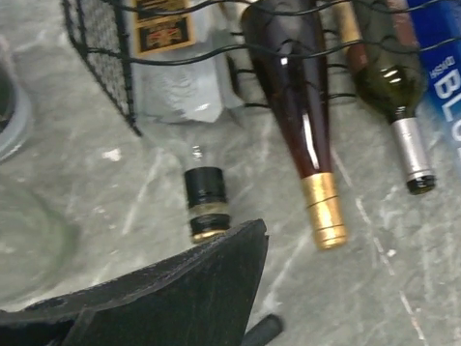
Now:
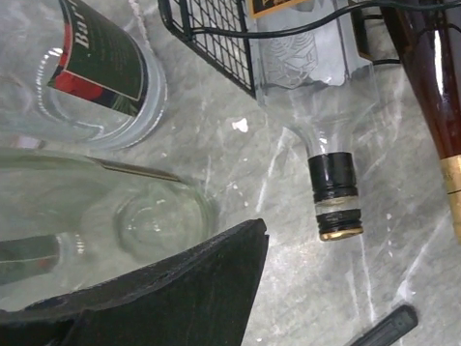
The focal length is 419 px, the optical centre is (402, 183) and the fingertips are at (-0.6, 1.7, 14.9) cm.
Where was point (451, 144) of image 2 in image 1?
[309, 166]
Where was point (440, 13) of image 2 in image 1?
[299, 68]
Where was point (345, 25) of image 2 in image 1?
[222, 70]
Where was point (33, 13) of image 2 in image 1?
out of view
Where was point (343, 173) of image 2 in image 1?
[215, 184]
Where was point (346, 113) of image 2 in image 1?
[220, 137]
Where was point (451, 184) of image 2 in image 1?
[310, 198]
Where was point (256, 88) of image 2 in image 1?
[136, 114]
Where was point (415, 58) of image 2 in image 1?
[280, 103]
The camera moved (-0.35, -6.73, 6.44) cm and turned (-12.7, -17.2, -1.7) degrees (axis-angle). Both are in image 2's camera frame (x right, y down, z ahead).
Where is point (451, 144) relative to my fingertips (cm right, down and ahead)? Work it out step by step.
Same point in image 1: (309, 166)
Lens distortion: small
Without the rotation = (309, 166) rotated by (12.7, 17.2, 1.7) degrees = (438, 70)
Parallax in y = 70 - 144 = -74 px
Pixels from centre = 70 - 183 = -113 px
Depth = (focal length * move down - pixels from centre * move ahead) / parallax = (419 * (-6.73) - (-113) * 6.44) / (-74) = (-2819.87 - (-727.72)) / (-74) = -2092.15 / (-74) = 28.3 cm
Right of the camera = (x - centre x) * depth / focal length = (451 - 402) * 28.3 / 419 = 3.3 cm
Down from the camera = (y - centre y) * depth / focal length = (144 - 183) * 28.3 / 419 = -2.6 cm
From the fingertips = (right, down, depth) - fingertips = (3.3, -2.6, 28.3) - (-0.6, 1.7, 14.9) = (3.9, -4.3, 13.4) cm
Between the fingers? no
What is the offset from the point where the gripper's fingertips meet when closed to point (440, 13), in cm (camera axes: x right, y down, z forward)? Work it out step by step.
Same point in image 1: (299, 68)
Lens distortion: small
Without the rotation = (299, 68) rotated by (12.7, 17.2, 1.7) degrees = (429, -37)
Parallax in y = -37 - 13 = -50 px
Pixels from centre = -37 - 183 = -220 px
Depth = (focal length * move down - pixels from centre * move ahead) / parallax = (419 * (-6.73) - (-220) * 6.44) / (-50) = (-2819.87 - (-1416.8)) / (-50) = -1403.07 / (-50) = 28.1 cm
Right of the camera = (x - centre x) * depth / focal length = (440 - 402) * 28.1 / 419 = 2.5 cm
Down from the camera = (y - centre y) * depth / focal length = (13 - 183) * 28.1 / 419 = -11.4 cm
From the fingertips = (right, down, depth) - fingertips = (2.5, -11.4, 28.1) - (-0.6, 1.7, 14.9) = (3.1, -13.1, 13.2) cm
Between the fingers? no
